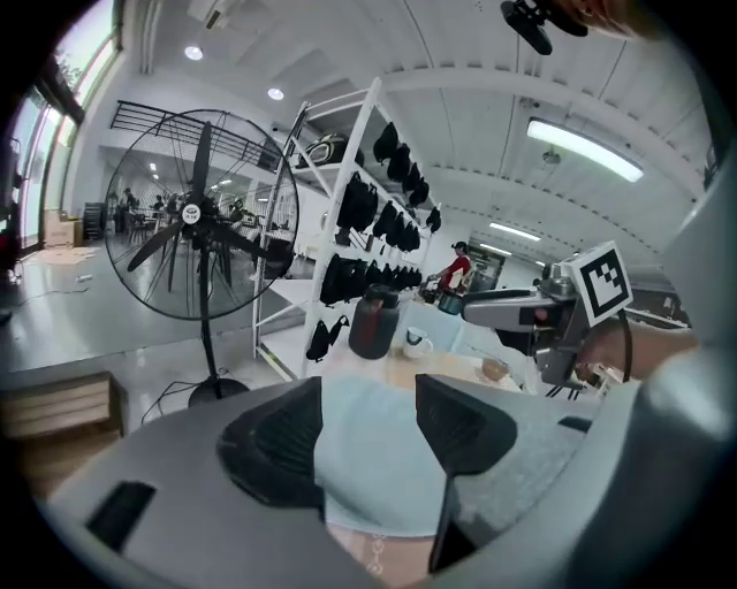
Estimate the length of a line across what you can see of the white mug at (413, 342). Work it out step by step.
Actual size ≈ 10.0 cm
Edge pixels: (403, 342), (432, 342)
Size in pixels = 432 - 403 = 29 px
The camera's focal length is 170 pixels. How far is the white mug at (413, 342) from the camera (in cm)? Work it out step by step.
Depth = focal length × actual size / size in pixels = 170 × 10.0 / 29 = 58.6 cm
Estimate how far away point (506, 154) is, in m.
1.694
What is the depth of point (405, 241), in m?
1.550
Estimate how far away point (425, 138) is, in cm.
207.0
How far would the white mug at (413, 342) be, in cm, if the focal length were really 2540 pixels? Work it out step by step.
Depth = focal length × actual size / size in pixels = 2540 × 10.0 / 29 = 875.9 cm
